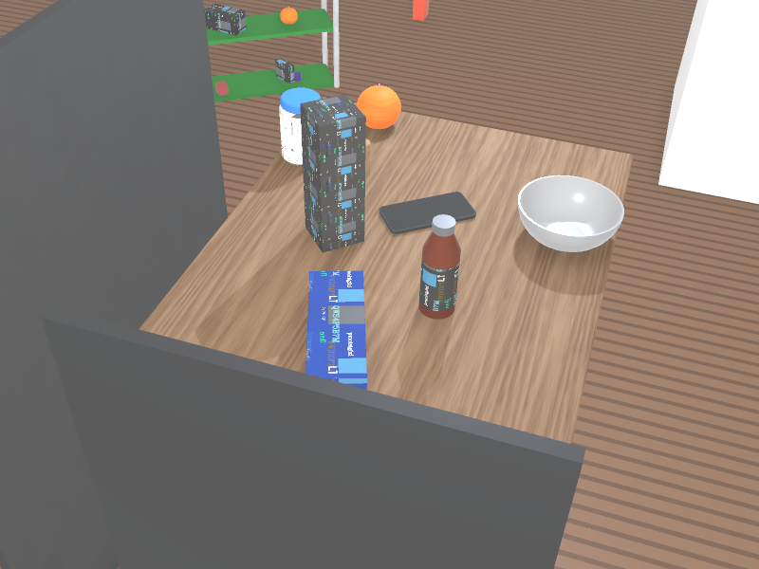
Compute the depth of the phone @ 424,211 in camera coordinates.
From the viewpoint of this photo, the phone @ 424,211 is 1.38 m away.

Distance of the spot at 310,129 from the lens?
Looking through the camera, the spot at 310,129 is about 1.20 m away.

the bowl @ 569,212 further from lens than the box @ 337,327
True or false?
true

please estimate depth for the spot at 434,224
Measured from the camera, the spot at 434,224 is 1.12 m away.

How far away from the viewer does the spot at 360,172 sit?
Along the camera's viewing axis, the spot at 360,172 is 1.24 m out.

